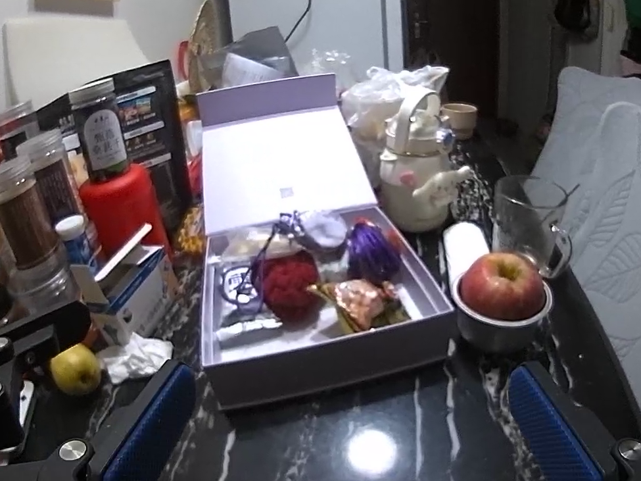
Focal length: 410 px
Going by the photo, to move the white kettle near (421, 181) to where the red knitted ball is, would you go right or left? left
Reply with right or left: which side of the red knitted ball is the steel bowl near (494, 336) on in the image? right
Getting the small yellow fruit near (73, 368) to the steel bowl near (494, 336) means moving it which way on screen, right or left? right
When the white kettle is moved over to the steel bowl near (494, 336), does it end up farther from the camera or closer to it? closer
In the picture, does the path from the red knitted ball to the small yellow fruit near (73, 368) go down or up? down
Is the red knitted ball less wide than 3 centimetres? no
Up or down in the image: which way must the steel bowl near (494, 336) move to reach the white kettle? up
